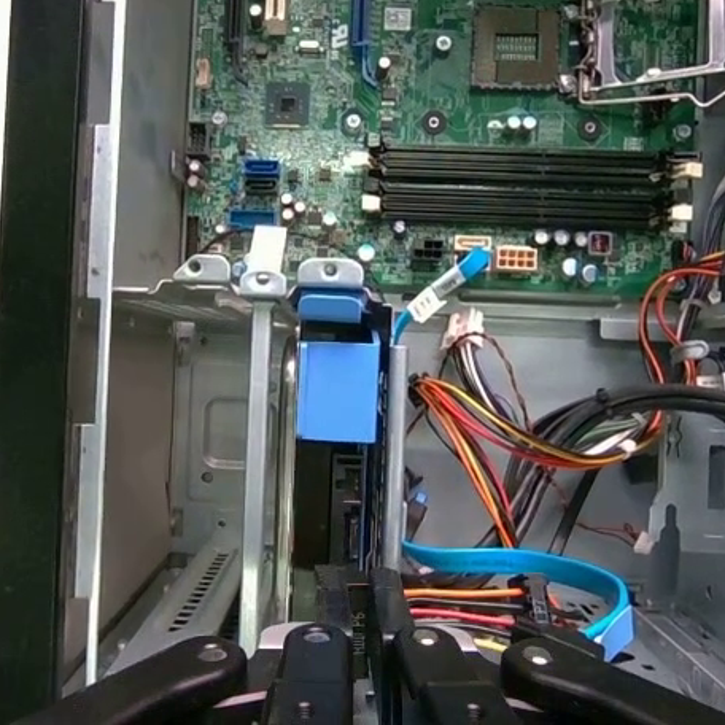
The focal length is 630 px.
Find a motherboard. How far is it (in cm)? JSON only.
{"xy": [387, 108], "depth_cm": 30.9}
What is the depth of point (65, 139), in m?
0.155
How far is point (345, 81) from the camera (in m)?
0.310
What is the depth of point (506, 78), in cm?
30.4
